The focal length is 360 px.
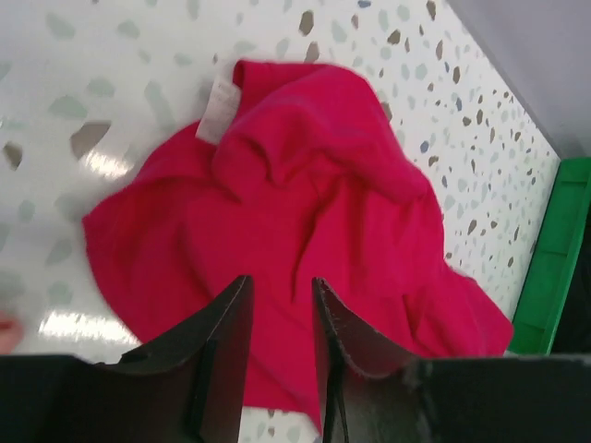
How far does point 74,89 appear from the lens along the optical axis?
0.195 metres

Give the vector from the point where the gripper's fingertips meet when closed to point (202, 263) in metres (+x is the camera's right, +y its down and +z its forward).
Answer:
(-0.056, 0.001, 0.085)

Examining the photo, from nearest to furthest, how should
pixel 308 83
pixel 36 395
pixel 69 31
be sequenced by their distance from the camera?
pixel 36 395 → pixel 69 31 → pixel 308 83

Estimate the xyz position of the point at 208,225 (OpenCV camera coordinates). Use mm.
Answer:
(-61, 1, 236)

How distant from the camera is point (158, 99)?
0.222 m

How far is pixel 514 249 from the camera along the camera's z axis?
21.76 inches

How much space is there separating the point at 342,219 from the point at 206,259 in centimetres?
12.6

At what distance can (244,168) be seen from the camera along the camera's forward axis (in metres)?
0.223

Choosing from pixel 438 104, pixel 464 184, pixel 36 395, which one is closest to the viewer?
pixel 36 395

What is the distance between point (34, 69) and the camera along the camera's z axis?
0.184 metres

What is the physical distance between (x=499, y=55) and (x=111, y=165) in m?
0.474

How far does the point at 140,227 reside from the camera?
8.46 inches

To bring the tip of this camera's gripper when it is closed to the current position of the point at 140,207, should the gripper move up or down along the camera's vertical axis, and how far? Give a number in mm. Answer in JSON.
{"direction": "up", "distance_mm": 35}

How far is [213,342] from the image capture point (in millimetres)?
81

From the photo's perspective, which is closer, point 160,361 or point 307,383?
point 160,361

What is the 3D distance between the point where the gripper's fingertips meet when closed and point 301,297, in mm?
156

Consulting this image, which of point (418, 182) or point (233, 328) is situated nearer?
point (233, 328)

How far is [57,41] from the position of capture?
7.43 inches

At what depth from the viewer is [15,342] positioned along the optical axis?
179 millimetres

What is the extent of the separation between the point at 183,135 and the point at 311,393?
22.5cm

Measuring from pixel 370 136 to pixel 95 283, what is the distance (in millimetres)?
204

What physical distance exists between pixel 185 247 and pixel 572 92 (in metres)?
0.550

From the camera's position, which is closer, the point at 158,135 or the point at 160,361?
the point at 160,361

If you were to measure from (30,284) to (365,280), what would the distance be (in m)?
0.250

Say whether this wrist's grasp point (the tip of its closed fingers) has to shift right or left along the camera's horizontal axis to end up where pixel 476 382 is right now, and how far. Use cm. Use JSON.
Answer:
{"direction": "right", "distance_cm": 2.4}

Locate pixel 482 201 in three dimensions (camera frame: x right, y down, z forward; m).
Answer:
(0.241, -0.030, 0.476)

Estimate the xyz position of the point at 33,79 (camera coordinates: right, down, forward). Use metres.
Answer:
(-0.139, -0.075, 0.185)
